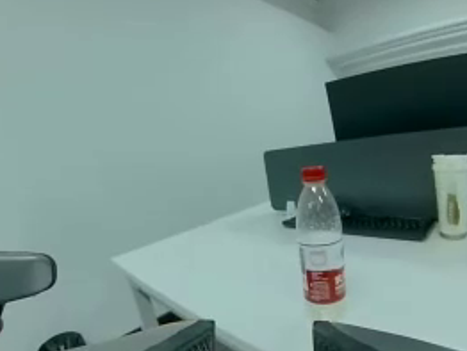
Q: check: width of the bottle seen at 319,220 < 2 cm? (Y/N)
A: N
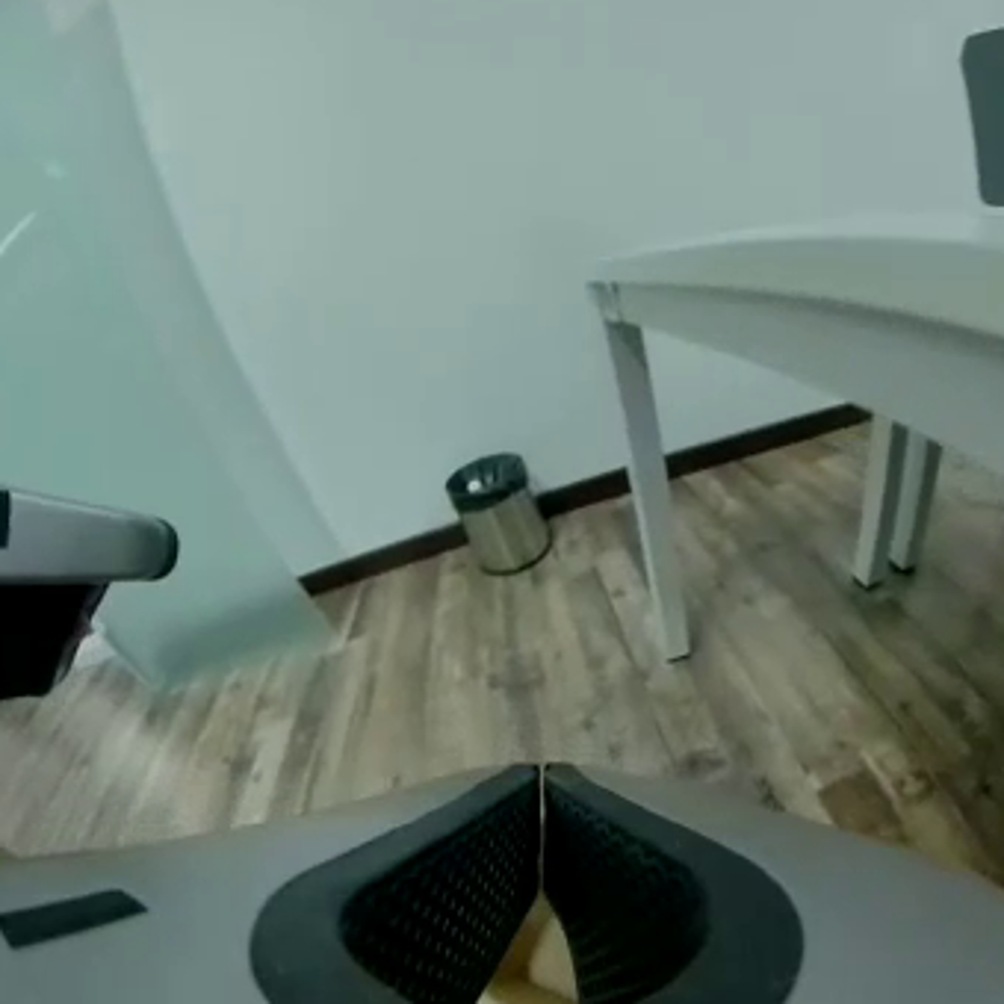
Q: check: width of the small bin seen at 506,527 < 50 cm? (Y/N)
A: Y
